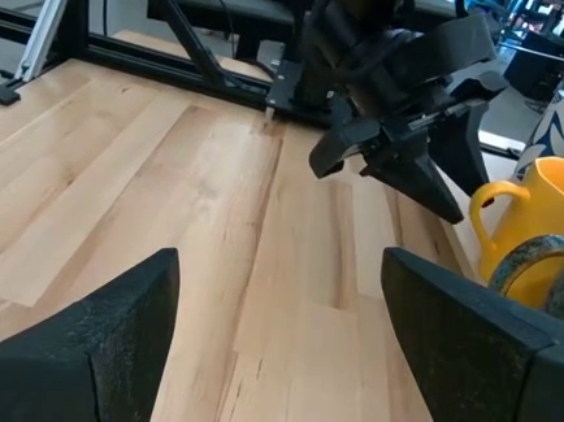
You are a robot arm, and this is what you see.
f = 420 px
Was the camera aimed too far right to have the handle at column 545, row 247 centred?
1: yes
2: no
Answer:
2
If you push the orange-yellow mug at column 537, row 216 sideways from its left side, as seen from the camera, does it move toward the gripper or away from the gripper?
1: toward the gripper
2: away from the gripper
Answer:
2
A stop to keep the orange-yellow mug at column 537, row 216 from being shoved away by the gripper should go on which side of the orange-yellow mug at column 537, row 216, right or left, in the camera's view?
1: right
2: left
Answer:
1
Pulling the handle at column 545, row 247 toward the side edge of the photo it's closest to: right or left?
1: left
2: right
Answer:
2
